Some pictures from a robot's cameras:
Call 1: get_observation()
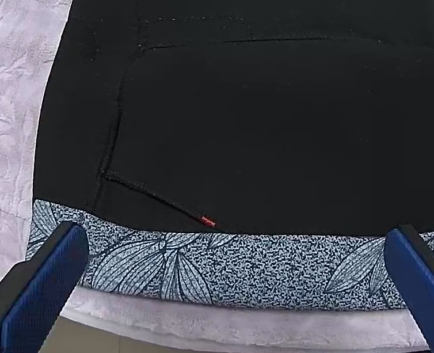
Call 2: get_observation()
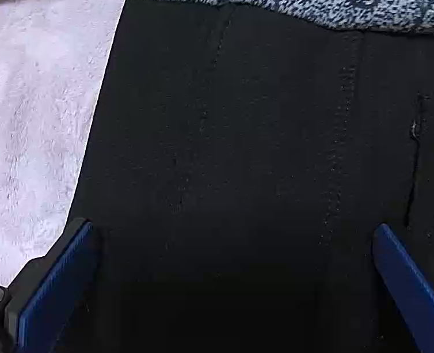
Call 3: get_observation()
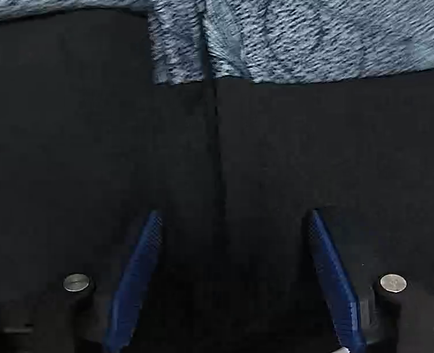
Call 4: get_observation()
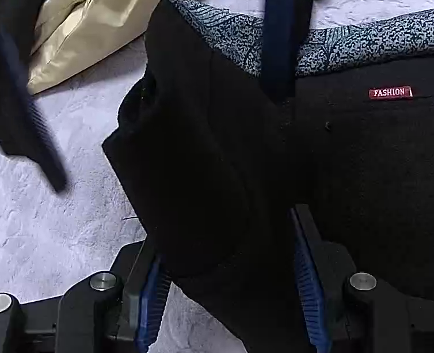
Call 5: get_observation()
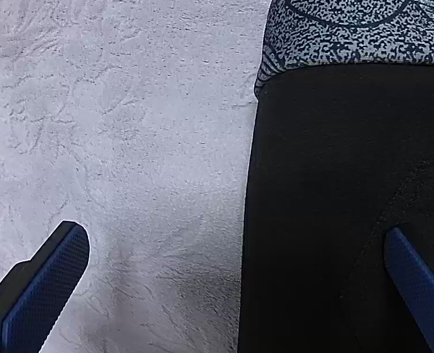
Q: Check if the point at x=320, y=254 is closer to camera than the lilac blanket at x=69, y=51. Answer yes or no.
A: yes
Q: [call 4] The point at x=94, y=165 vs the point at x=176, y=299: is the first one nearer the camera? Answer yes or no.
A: no
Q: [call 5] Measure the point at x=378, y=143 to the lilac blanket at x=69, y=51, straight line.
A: approximately 160 mm
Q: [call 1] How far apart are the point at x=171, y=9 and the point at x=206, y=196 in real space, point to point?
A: approximately 144 mm
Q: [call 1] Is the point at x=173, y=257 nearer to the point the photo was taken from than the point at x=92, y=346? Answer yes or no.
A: yes
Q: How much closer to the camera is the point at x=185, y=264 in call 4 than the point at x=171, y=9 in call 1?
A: 144 mm
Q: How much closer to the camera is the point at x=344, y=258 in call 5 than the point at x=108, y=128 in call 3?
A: 20 mm
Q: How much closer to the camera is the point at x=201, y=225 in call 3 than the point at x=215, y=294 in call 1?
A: 92 mm
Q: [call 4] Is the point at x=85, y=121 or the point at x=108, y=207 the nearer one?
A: the point at x=108, y=207
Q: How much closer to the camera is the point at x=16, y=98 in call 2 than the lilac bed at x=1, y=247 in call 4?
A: 69 mm
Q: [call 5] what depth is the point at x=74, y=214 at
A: approximately 170 mm
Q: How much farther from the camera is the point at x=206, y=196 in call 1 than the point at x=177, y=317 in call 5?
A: 67 mm
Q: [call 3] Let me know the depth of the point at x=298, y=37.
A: approximately 135 mm
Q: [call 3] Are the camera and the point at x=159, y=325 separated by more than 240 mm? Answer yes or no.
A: no
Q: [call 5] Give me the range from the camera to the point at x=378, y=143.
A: approximately 104 mm
